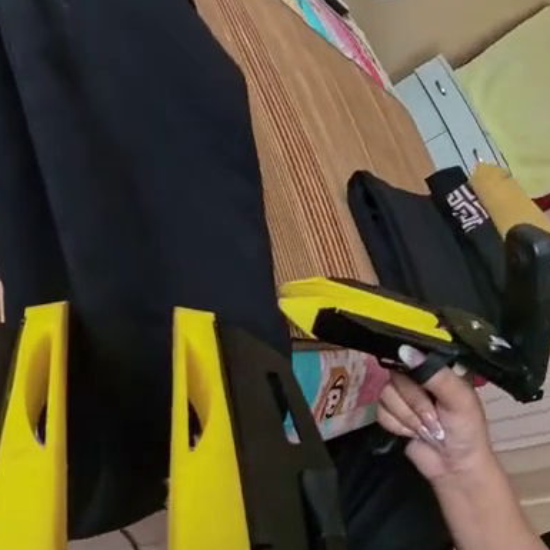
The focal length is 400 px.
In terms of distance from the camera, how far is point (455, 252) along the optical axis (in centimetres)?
81.4

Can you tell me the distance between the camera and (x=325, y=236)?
23.67 inches

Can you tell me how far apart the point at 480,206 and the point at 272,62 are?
494 millimetres

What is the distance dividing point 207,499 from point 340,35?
5.532 ft

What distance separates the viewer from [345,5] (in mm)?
1693

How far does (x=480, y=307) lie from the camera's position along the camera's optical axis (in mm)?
790

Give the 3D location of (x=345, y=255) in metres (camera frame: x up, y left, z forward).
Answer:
(0.031, -0.107, 0.631)

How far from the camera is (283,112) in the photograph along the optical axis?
68.1 centimetres

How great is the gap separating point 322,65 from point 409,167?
425 mm

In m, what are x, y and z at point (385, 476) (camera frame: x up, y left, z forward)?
(-0.310, -0.196, 0.614)

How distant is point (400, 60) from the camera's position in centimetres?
252.0

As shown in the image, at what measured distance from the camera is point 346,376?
1.746 ft

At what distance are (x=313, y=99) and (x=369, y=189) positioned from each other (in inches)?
10.53

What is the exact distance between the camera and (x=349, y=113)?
3.268 ft

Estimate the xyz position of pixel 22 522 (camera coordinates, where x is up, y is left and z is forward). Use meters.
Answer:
(-0.043, 0.040, 0.051)

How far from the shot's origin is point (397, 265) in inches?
26.77

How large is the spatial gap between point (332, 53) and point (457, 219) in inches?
26.38
